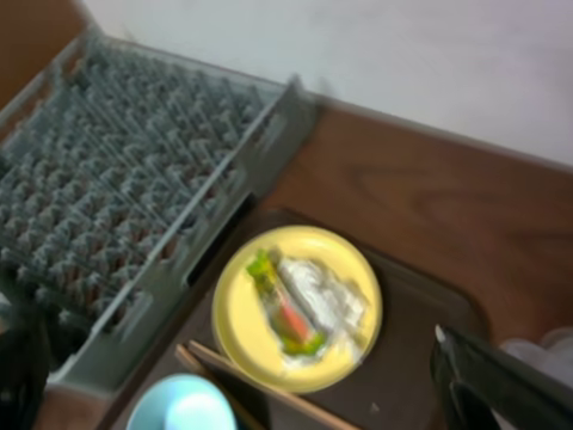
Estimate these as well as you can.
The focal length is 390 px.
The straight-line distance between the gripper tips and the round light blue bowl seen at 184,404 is 37 cm.
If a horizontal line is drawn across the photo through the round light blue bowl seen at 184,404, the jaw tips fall above it.
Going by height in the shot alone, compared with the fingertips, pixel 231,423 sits lower.
